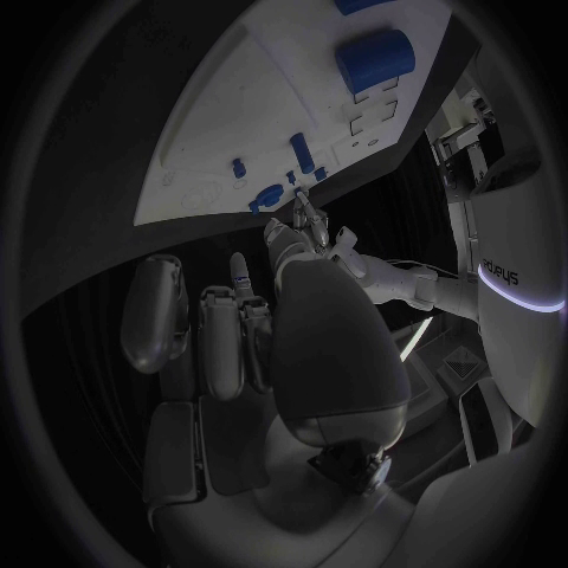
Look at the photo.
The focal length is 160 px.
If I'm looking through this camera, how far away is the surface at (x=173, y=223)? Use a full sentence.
Looking through the camera, the surface at (x=173, y=223) is about 9 inches away.
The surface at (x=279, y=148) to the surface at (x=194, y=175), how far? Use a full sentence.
The segment joining the surface at (x=279, y=148) and the surface at (x=194, y=175) has a length of 4 inches.
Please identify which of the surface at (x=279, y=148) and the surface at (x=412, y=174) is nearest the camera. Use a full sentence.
Of the surface at (x=279, y=148) and the surface at (x=412, y=174), the camera is closer to the surface at (x=279, y=148).
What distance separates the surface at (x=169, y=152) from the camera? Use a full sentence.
The surface at (x=169, y=152) sits 4 inches from the camera.
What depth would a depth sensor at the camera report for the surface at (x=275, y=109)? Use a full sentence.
In camera coordinates, the surface at (x=275, y=109) has a depth of 4 inches.
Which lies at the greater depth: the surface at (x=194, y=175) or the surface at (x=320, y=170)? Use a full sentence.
Measured from the camera, the farther of the surface at (x=194, y=175) and the surface at (x=320, y=170) is the surface at (x=320, y=170).
